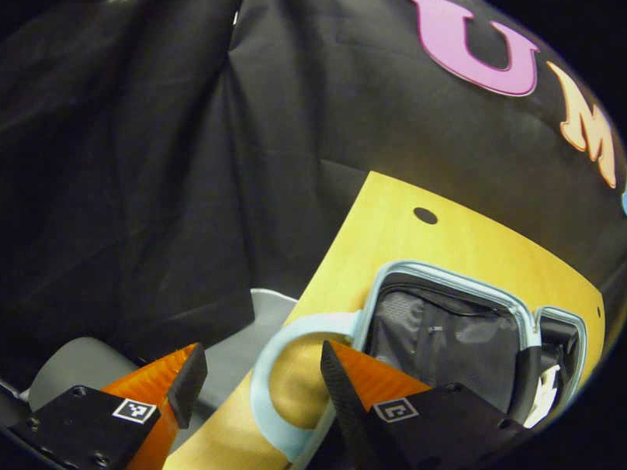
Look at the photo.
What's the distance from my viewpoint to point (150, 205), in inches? 17.0in
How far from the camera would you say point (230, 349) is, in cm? 73.8cm
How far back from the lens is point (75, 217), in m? 0.286m
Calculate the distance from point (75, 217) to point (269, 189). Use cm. 51.7cm
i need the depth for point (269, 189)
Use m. 0.702m
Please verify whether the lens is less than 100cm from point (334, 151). Yes
